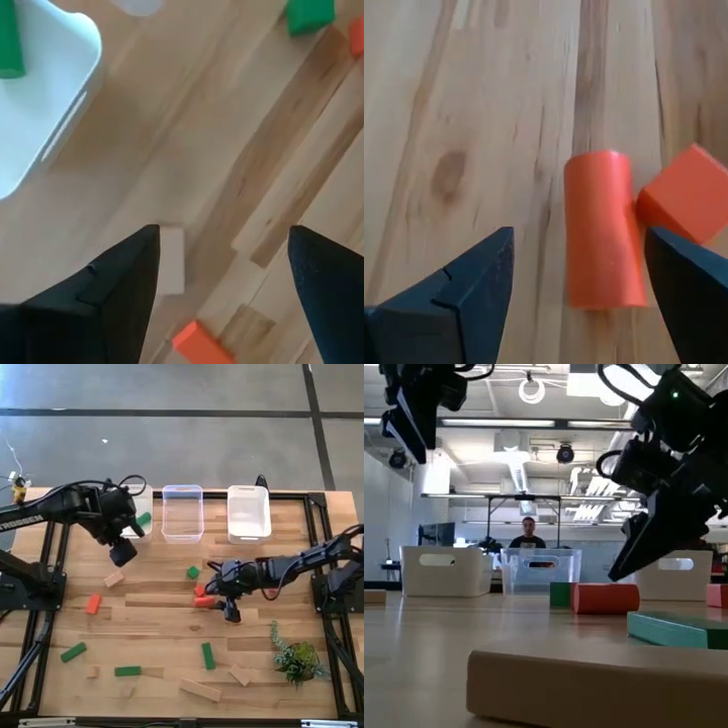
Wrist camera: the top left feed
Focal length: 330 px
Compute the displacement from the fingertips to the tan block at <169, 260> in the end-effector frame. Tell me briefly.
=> Shift 1.6 in left, 4.5 in down and 6.5 in forward.
